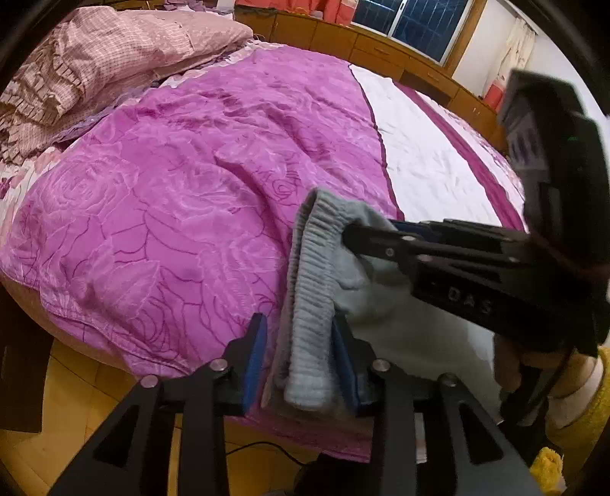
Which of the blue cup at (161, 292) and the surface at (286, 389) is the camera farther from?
Not in view.

